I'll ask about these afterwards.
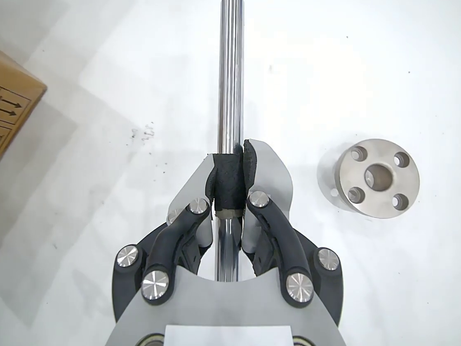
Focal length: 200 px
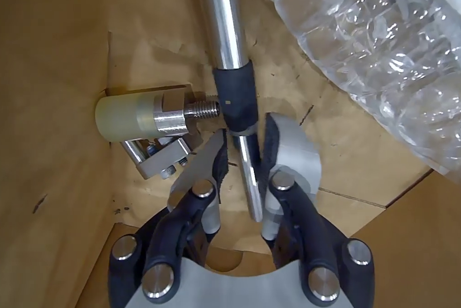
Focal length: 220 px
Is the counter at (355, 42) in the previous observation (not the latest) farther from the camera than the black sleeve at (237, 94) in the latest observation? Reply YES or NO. YES.
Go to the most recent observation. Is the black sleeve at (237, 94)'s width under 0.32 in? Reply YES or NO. NO.
